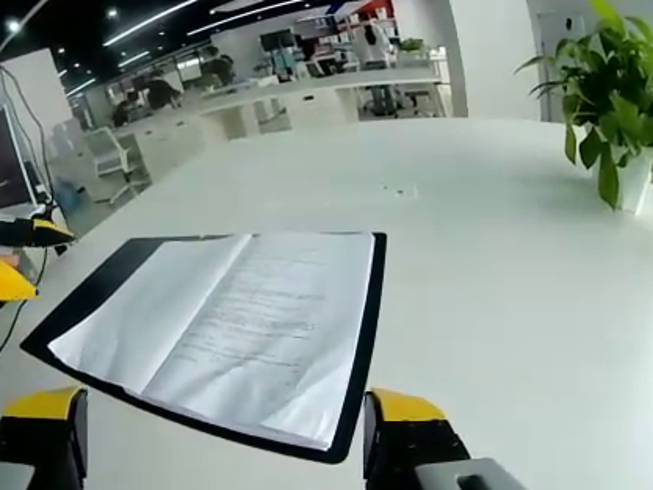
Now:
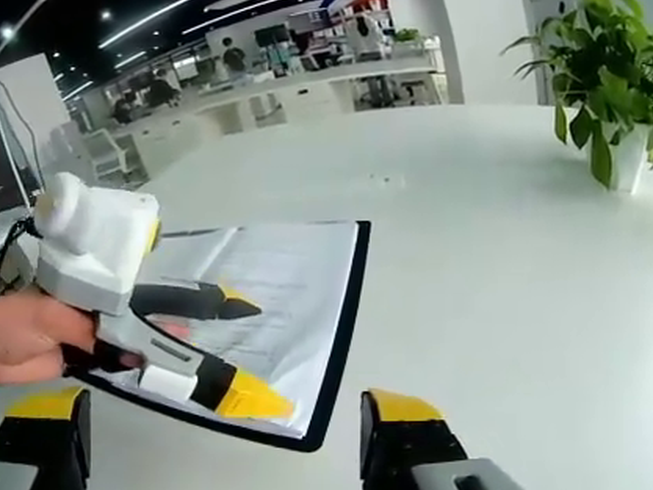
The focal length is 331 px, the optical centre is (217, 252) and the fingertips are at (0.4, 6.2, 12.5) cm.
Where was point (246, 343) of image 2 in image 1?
[268, 353]
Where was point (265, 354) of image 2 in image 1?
[289, 365]
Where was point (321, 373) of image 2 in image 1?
[345, 384]
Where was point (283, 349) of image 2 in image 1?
[307, 361]
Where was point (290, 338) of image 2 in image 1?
[313, 350]
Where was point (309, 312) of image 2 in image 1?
[330, 323]
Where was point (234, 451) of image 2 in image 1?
[242, 458]
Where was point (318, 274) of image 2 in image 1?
[337, 285]
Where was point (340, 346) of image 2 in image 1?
[362, 357]
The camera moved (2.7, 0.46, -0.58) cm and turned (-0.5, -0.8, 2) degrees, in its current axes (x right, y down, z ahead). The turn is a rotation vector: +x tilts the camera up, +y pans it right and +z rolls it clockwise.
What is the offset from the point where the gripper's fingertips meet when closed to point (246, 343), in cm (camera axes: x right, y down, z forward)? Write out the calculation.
Same point in image 1: (268, 353)
Lens distortion: small
With the camera's turn undone = (268, 353) rotated by (0.5, 0.8, -2) degrees = (276, 348)
Disparity in x = 276 − 246 = 30 px
Pixels from centre = 276 − 217 = 59 px
Depth = (focal length × move right − pixels from centre × move ahead) ÷ disparity = (331 × 2.7 − 59 × (-0.58)) ÷ 30 = (893.7 − (-34.22)) ÷ 30 = 927.92 ÷ 30 = 30.9 cm
Right of the camera ≈ 2.8 cm
Down from the camera ≈ 8.7 cm
Offset = (right, down, depth) − fingertips = (2.8, 8.7, 30.9) − (0.4, 6.2, 12.5) = (2.4, 2.5, 18.4) cm
Between the fingers? no
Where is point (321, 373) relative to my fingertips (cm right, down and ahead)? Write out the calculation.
Same point in image 1: (345, 384)
Lens distortion: too large to triangulate
Estimated depth ≈ 24.7 cm
Right of the camera ≈ 8.5 cm
Down from the camera ≈ 9.8 cm
Offset = (right, down, depth) − fingertips = (8.5, 9.8, 24.7) − (0.4, 6.2, 12.5) = (8.1, 3.6, 12.2) cm
Between the fingers? no
